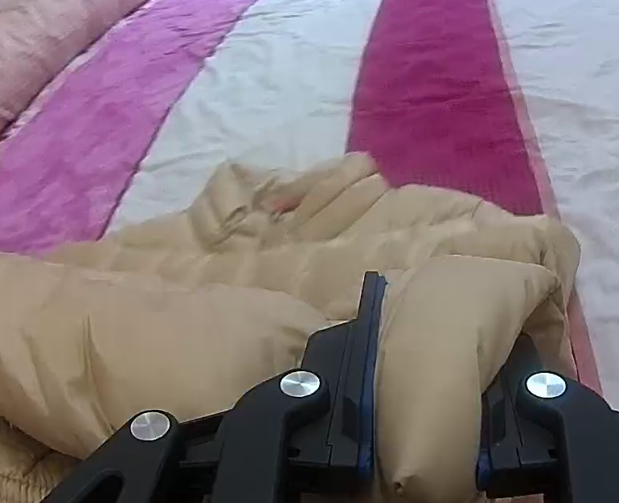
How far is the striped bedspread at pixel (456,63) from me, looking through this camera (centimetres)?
The estimated depth of the striped bedspread at pixel (456,63) from the camera is 53.4 cm.
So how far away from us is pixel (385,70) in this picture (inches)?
The distance between the lens and pixel (385,70) is 22.4 in.
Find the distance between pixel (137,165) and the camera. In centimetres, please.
The distance from the camera to pixel (137,165) is 60.1 cm.
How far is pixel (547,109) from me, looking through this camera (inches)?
Pixel (547,109) is at a depth of 16.9 in.
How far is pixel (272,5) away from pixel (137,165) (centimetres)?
The Euclidean distance from pixel (272,5) to pixel (137,165) measures 47.2 cm.
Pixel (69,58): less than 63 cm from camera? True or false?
false
